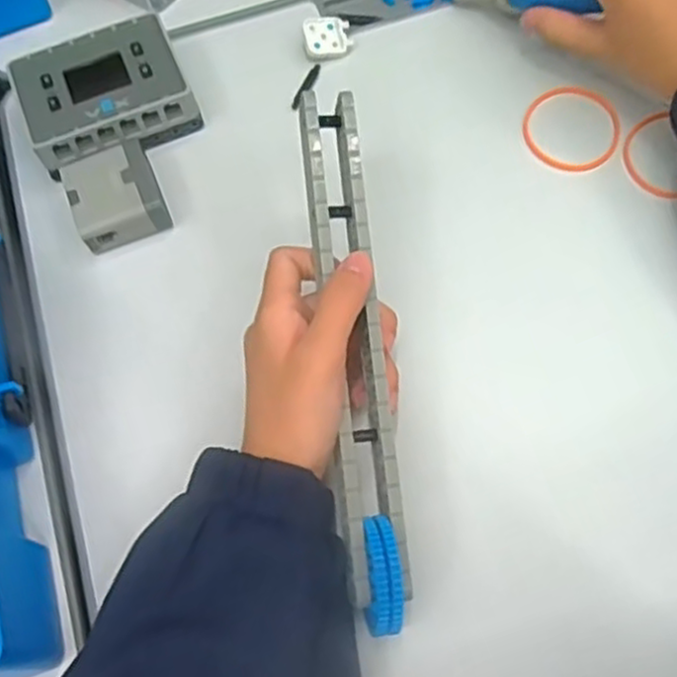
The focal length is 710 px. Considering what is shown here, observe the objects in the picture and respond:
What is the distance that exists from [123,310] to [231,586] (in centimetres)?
18.8

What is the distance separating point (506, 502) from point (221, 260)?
0.705 ft

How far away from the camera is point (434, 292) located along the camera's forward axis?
39.9 cm

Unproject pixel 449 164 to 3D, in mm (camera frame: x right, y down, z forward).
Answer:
(68, -106, 435)

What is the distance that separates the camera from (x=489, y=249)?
408mm

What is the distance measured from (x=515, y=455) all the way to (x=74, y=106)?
0.328 m

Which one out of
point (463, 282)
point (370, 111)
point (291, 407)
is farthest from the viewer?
point (370, 111)

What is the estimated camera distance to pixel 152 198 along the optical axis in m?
0.415

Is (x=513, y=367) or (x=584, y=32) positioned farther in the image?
(x=584, y=32)

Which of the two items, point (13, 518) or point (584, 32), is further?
point (584, 32)

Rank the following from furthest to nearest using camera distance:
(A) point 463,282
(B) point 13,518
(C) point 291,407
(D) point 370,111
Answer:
(D) point 370,111, (A) point 463,282, (B) point 13,518, (C) point 291,407

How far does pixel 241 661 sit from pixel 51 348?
21.5 centimetres

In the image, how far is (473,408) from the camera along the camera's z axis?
1.209ft

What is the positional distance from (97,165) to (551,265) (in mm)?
271

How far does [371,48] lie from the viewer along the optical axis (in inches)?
18.51

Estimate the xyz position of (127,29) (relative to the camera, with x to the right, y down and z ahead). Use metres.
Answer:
(-0.131, -0.193, 0.456)

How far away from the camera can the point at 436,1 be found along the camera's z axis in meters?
0.495

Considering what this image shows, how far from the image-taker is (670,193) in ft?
1.349

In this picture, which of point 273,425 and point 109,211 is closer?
point 273,425

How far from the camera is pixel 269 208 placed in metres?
0.438

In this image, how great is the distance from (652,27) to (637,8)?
13 millimetres

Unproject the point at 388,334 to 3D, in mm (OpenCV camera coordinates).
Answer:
(26, -2, 357)

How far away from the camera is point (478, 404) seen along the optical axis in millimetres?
369
